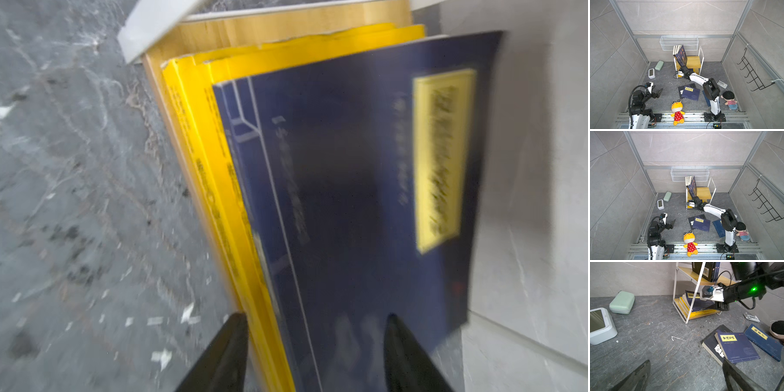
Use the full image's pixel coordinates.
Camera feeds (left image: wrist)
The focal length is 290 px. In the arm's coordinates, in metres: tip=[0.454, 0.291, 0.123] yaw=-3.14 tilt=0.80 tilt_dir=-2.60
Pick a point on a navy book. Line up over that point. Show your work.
Navy book: at (346, 179)
Going straight down, the gripper lands at: (233, 268)
Error right in the image ≈ 0.032 m
Error up in the image ≈ 0.040 m
Image right, in the arm's axes = (cos(yaw), sin(yaw)) = (cos(-3.14), sin(-3.14)) = (-1.000, -0.002)
Image up, in the arm's axes = (-sin(yaw), cos(yaw)) = (0.002, -1.000)
Move = error right × image right + error up × image up = 0.032 × (-1.000, -0.002) + 0.040 × (0.002, -1.000) = (-0.032, -0.040) m
New position = tip + move = (0.454, 0.291) + (-0.032, -0.040) = (0.422, 0.251) m
Distance to move = √((-0.032)² + (-0.040)²) = 0.051 m
Lined up to begin with (within 0.02 m)? 0.051 ≥ 0.02, so no
